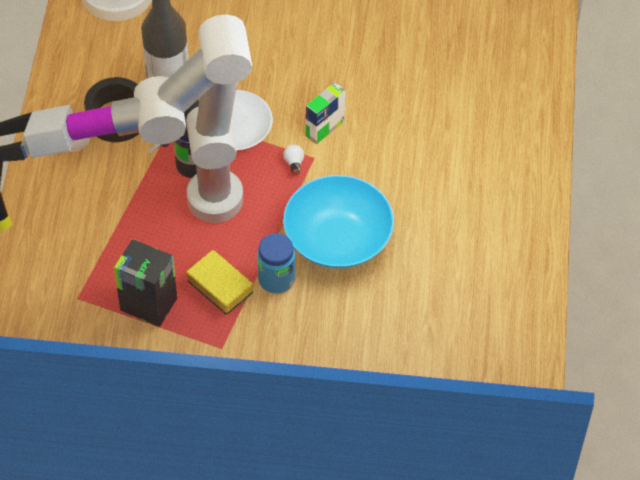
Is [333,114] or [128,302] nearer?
[128,302]

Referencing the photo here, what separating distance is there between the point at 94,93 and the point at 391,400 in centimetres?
90.9

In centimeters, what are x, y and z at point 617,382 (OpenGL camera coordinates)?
(63.7, -30.5, -398.5)

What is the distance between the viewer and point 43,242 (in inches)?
123.35

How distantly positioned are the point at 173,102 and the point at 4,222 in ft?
1.20

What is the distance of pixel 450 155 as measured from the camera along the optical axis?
3.24 m

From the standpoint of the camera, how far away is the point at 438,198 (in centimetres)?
319.1

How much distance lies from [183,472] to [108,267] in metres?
0.39

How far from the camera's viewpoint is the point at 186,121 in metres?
3.04

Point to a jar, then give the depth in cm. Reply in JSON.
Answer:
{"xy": [276, 263], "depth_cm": 300.3}

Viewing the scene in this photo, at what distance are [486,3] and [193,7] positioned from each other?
54.1cm

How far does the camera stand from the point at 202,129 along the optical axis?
298.0 centimetres

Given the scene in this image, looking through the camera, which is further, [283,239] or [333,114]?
[333,114]

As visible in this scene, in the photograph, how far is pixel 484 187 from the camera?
3205 millimetres

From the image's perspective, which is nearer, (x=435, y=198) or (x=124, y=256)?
(x=124, y=256)

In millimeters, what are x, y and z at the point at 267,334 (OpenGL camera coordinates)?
(-86, -154, -3038)

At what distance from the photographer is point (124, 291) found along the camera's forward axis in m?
3.00

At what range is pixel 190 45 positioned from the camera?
3.37m
